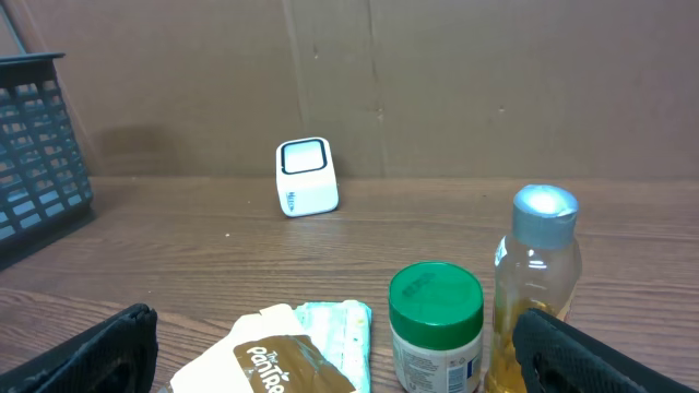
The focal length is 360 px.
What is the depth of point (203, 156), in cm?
77.3
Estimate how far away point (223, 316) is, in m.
0.371
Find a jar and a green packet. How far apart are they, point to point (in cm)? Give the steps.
Jar: at (435, 290), depth ≈ 24.6 cm
Green packet: at (335, 322), depth ≈ 30.3 cm
Difference in the image plane ≈ 8.3 cm
Depth difference = 30.3 − 24.6 = 5.7 cm
Straight-line distance = √(difference in the image plane² + depth difference²) = √(8.3² + 5.7²) = 10.1 cm
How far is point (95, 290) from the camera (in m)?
0.443
